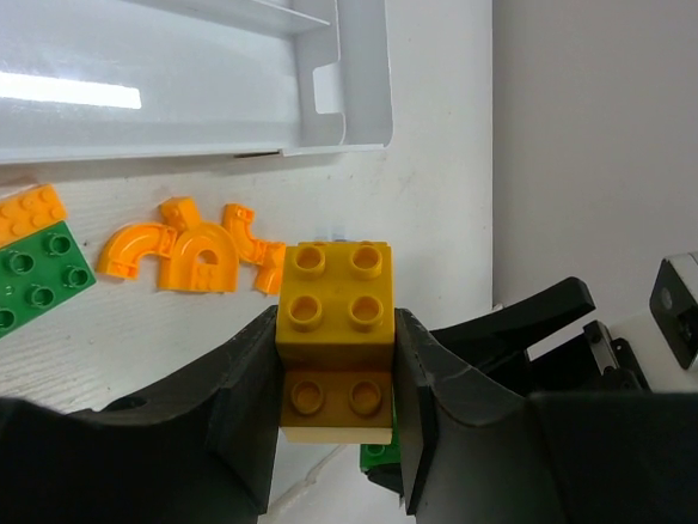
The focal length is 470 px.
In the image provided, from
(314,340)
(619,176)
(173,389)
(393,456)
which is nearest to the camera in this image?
(173,389)

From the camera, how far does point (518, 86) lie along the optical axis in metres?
0.728

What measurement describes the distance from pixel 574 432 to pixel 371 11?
1.242 ft

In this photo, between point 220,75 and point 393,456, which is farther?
point 220,75

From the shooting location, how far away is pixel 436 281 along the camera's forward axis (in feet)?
1.864

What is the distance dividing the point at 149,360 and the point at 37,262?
8.0 centimetres

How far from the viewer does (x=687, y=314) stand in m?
0.196

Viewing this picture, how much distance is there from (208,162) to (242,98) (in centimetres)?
4.7

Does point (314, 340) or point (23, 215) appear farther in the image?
point (23, 215)

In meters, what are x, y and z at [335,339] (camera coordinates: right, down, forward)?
(-0.003, 0.020, 0.122)

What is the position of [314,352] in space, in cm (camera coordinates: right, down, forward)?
(-0.9, 2.4, 12.5)

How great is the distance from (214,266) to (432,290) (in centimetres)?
33.8

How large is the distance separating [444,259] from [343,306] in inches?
18.54

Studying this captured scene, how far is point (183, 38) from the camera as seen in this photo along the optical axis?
25.3 centimetres

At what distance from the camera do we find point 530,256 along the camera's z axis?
767 mm

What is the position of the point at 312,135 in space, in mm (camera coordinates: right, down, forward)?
(-26, -89, 332)

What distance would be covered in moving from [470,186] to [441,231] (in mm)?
114

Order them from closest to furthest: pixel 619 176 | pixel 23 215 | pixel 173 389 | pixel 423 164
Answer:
pixel 173 389 < pixel 23 215 < pixel 423 164 < pixel 619 176

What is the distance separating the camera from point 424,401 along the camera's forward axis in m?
0.079

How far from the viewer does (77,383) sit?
0.221 metres

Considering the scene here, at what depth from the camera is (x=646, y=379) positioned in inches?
8.68

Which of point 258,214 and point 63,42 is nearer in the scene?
point 63,42

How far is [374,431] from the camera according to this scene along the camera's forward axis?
0.423 feet
